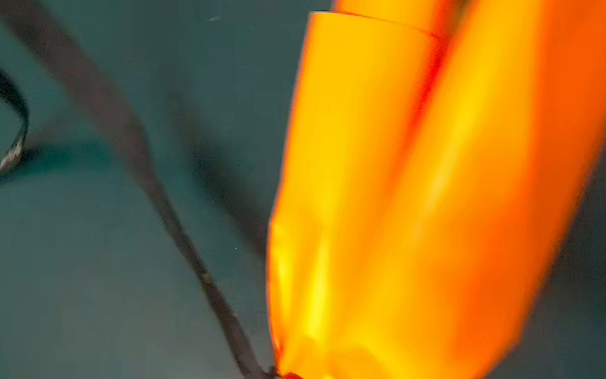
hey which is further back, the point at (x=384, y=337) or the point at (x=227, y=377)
the point at (x=227, y=377)
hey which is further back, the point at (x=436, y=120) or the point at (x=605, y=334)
the point at (x=605, y=334)
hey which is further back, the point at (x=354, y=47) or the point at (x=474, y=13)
the point at (x=354, y=47)
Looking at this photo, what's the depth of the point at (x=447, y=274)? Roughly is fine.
19 centimeters
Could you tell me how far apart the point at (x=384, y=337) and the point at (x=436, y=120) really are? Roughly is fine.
9 centimeters
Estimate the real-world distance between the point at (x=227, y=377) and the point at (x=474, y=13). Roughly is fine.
24 centimeters
